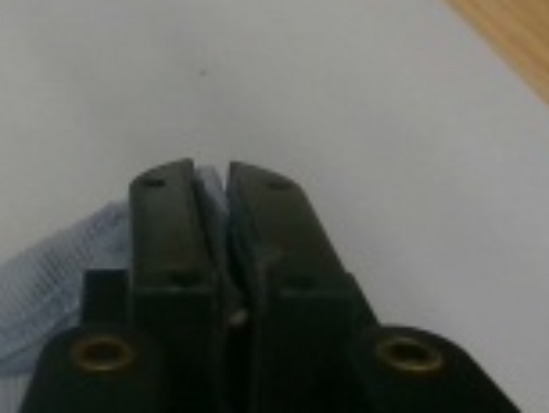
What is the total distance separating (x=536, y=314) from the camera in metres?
0.220

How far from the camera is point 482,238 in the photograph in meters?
0.224

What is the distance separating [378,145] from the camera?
0.747ft

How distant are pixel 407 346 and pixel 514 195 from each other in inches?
6.47

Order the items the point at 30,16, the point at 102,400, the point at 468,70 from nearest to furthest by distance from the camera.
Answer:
the point at 102,400, the point at 30,16, the point at 468,70

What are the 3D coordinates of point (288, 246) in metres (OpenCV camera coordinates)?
(0.001, 0.004, 0.090)

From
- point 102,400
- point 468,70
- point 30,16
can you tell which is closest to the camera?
point 102,400

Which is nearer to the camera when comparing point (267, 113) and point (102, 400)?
point (102, 400)

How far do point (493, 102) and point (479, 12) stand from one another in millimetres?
52

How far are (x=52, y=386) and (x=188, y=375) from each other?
0.059 ft

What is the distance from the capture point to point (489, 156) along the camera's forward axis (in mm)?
235

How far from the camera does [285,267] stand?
0.085m

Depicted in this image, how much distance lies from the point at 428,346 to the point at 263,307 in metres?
0.016

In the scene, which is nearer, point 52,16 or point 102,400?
point 102,400

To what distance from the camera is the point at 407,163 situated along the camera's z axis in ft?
0.747

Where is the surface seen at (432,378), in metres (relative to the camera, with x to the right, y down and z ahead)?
(0.013, 0.015, 0.073)

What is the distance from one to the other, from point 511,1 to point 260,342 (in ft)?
0.773

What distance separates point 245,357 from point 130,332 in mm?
15

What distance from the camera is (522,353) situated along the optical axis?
21.5 centimetres

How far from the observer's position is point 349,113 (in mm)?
229

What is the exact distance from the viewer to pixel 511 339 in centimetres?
21.5

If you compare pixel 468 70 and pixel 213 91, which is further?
pixel 468 70

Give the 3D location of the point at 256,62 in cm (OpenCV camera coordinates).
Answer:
(-0.6, -4.2, 22.8)
